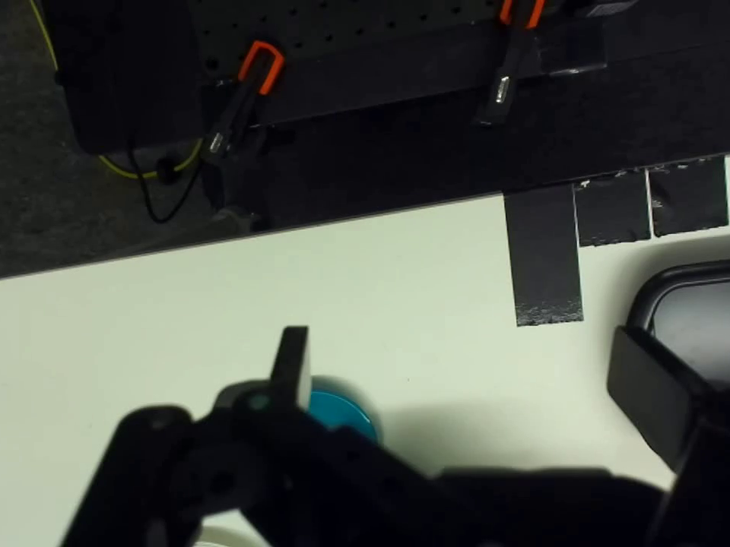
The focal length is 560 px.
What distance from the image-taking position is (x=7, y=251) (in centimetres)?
143.3

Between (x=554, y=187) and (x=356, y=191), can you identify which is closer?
(x=554, y=187)

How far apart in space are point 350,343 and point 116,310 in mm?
214

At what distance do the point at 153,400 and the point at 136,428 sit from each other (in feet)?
1.459

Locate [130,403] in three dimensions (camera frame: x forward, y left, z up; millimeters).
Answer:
(516, 220, -122)

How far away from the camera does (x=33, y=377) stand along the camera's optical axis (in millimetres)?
525

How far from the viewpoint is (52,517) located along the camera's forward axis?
0.562 meters

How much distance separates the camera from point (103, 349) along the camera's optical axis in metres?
0.507

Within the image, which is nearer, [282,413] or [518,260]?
[282,413]

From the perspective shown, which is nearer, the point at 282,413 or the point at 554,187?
the point at 282,413

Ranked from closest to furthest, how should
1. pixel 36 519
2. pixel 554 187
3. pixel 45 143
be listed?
pixel 554 187 → pixel 36 519 → pixel 45 143

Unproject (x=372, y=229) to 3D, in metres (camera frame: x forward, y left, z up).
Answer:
(0.446, -0.006, 0.036)

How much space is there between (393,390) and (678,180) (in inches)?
10.62

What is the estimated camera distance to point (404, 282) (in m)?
0.453

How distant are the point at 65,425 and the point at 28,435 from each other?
44 millimetres

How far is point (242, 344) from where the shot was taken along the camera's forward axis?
48.6 cm

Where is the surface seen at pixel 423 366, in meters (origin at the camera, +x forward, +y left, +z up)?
(0.467, -0.049, -0.078)

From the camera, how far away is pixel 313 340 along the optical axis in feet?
1.559

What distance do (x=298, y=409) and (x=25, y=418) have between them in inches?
21.31

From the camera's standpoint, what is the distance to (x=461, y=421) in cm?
47.5

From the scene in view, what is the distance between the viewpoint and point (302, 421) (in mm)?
107

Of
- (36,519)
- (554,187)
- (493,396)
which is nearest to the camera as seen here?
(554,187)

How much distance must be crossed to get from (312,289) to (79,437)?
283mm
